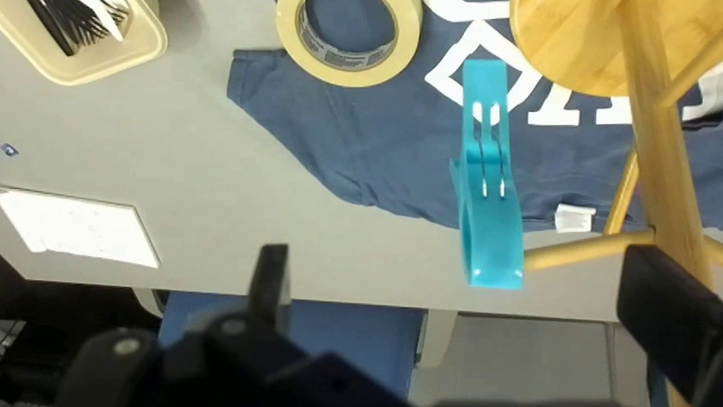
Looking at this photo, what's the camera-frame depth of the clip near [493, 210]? about 10.9in
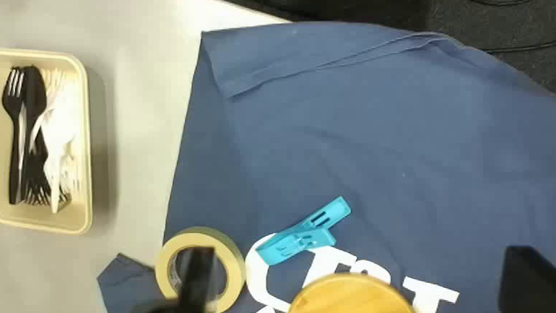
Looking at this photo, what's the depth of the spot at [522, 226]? about 22.9in
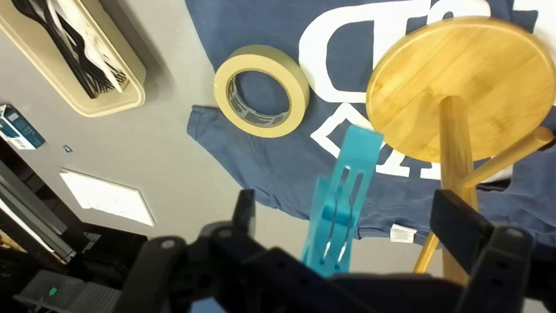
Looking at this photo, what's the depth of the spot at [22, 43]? about 16.9in
